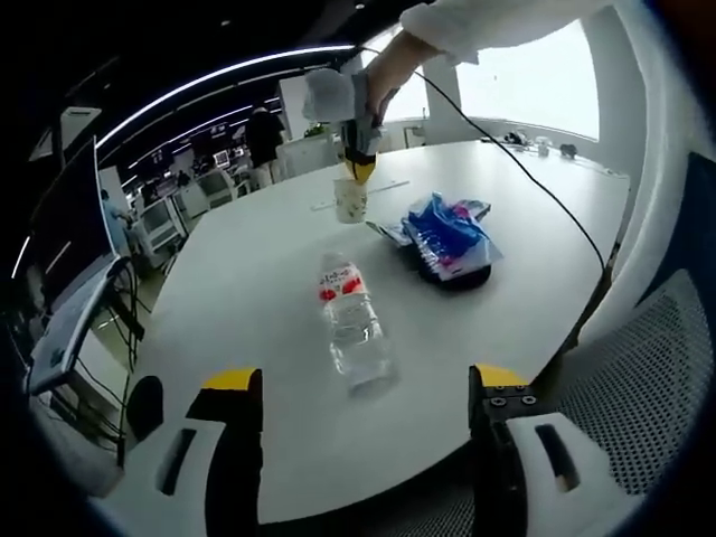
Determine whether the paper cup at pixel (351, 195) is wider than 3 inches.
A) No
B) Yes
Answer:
A
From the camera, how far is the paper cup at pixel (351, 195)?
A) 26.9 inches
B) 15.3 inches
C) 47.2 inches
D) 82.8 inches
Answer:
B
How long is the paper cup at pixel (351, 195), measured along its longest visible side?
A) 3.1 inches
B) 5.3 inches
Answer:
A
